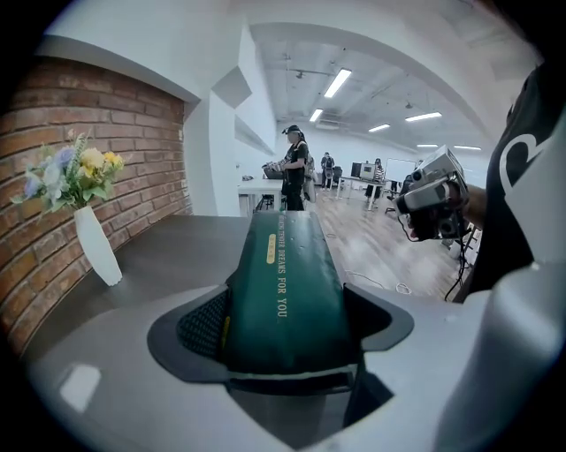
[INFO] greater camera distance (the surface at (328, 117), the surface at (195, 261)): surface at (328, 117)
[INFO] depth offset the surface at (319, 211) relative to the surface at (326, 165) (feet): -5
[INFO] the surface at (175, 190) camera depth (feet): 2
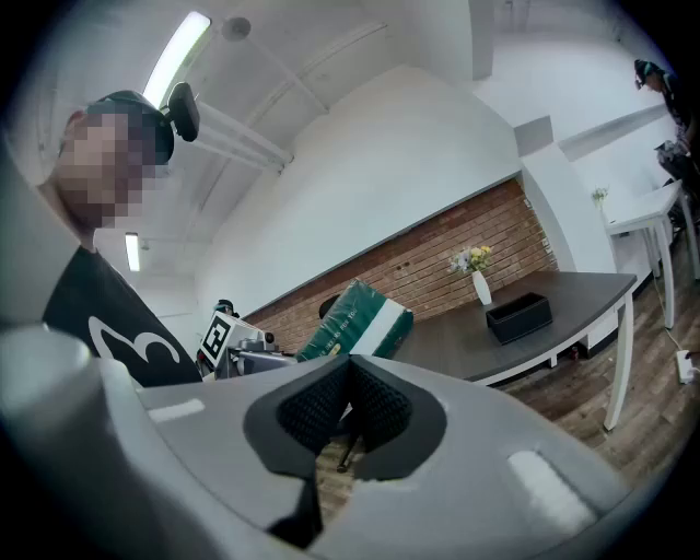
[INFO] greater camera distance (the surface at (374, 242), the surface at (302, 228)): surface at (302, 228)
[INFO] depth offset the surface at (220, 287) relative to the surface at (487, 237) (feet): 5
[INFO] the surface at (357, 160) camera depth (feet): 4
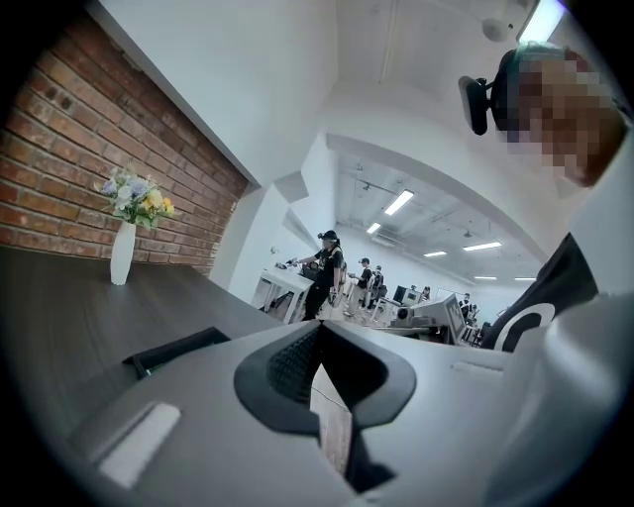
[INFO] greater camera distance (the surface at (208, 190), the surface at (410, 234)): surface at (410, 234)
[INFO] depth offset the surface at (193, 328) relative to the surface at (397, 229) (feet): -14
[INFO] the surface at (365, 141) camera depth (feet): 3
